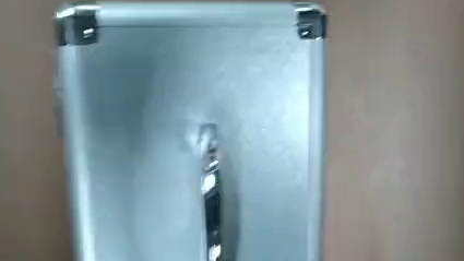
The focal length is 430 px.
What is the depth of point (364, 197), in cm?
46.1
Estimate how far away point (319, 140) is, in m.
0.277
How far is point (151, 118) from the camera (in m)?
0.236
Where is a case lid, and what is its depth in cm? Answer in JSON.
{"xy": [149, 196], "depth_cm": 24.2}
